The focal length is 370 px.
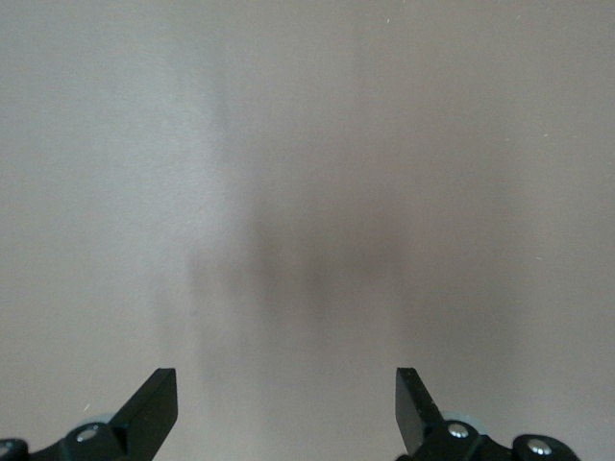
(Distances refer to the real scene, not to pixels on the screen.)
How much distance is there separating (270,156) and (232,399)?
0.178 m

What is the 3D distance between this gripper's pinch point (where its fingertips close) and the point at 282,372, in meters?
0.119

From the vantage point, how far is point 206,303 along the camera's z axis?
10.35 inches

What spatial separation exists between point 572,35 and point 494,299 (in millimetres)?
219

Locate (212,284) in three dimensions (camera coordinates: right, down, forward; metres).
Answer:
(-0.069, 0.035, 0.263)

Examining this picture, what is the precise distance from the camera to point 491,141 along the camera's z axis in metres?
0.289

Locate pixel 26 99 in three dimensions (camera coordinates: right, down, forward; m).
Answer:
(-0.180, -0.086, 0.234)

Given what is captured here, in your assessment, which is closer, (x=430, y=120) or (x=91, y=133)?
(x=91, y=133)

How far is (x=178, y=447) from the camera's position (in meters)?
0.267

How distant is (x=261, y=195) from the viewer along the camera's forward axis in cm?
26.3

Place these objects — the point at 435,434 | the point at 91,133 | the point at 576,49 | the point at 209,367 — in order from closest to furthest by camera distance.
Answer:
the point at 435,434
the point at 91,133
the point at 209,367
the point at 576,49

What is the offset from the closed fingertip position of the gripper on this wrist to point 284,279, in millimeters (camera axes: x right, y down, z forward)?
(-8, -30, 107)

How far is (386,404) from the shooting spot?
0.960ft

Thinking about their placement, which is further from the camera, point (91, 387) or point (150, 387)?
point (91, 387)

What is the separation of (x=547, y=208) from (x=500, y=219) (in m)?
0.044

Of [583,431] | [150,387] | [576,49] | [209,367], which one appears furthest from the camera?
[583,431]

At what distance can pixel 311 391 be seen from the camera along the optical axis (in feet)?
0.923

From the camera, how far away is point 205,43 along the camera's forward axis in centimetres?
24.8

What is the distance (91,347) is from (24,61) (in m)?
0.189

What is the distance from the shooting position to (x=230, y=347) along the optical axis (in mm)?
268

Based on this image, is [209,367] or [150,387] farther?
[209,367]

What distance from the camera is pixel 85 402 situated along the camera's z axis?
254mm

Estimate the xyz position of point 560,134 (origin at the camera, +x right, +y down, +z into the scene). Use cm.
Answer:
(20.3, -8.1, 29.9)

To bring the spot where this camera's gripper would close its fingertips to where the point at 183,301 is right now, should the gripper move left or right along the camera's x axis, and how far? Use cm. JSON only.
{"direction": "left", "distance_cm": 7.9}

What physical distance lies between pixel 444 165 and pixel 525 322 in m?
0.149

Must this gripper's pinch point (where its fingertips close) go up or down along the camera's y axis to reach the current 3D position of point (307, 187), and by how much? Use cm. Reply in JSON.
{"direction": "up", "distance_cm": 9.6}

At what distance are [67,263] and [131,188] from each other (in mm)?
65
